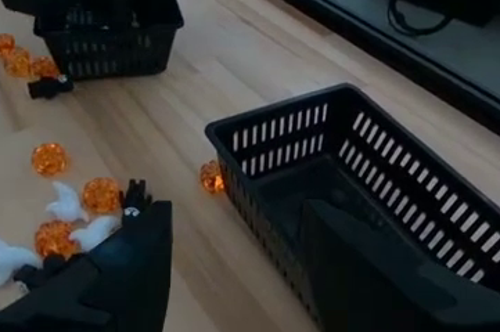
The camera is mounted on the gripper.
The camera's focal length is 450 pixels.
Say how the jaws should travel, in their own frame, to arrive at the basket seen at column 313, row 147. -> Move the gripper 2.7 inches right, 2.4 inches down and 7.8 inches forward.
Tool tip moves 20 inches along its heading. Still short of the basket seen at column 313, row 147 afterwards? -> No
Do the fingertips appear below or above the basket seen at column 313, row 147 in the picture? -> The fingertips appear below the basket seen at column 313, row 147 in the picture.
